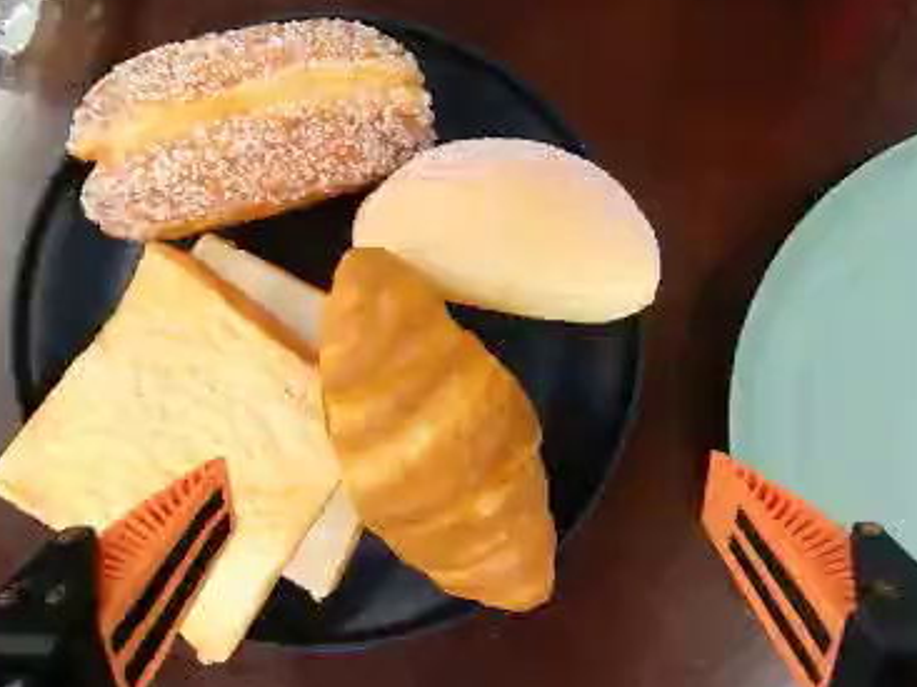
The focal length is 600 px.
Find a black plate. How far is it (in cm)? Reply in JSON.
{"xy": [575, 368], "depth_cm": 25.0}
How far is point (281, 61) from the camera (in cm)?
20.4
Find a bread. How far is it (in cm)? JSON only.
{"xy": [431, 423], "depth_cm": 18.4}
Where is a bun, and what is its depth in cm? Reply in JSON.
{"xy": [520, 226], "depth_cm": 20.3}
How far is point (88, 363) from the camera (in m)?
0.221
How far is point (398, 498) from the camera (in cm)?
18.5
